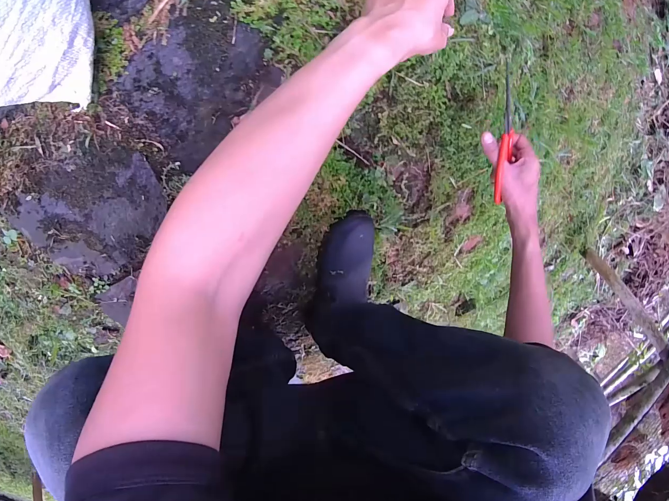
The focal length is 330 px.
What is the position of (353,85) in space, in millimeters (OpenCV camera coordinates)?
(16, -120, 214)

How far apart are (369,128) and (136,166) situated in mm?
309

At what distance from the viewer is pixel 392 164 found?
0.488m

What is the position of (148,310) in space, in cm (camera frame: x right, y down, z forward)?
(-10.2, 3.2, 15.6)

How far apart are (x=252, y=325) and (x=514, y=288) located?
1.293 ft

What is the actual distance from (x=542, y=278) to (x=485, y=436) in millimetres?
268

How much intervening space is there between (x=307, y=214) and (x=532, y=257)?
31.3 cm

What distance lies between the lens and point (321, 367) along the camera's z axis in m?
0.741

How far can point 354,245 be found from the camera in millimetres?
481

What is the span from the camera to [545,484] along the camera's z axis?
0.130 meters

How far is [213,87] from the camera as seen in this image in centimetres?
29.2

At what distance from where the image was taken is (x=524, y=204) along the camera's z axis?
1.186 ft

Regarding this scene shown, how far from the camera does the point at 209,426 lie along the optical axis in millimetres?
141

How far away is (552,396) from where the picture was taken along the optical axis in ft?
0.532

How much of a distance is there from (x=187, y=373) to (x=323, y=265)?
0.359 metres

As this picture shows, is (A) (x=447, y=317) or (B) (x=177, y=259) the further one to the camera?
(A) (x=447, y=317)

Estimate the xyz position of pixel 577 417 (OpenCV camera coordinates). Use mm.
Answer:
(162, 101, 145)

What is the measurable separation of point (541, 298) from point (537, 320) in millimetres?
29

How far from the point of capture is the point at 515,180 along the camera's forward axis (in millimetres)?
360
